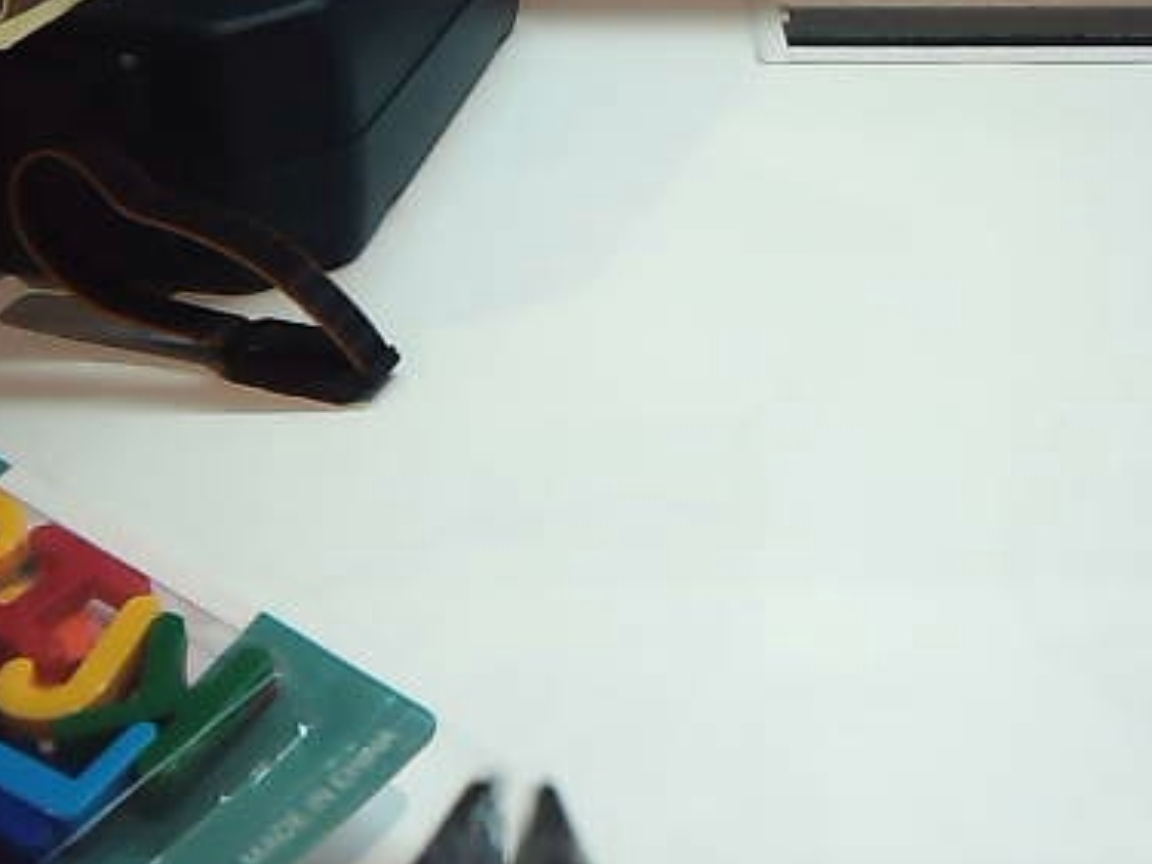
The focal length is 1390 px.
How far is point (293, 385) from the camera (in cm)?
39.1
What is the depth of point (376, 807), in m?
0.274
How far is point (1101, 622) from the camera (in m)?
0.317
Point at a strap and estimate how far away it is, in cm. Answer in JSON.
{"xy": [81, 201], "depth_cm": 40.5}
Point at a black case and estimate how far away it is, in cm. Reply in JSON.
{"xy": [281, 66], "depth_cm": 40.5}
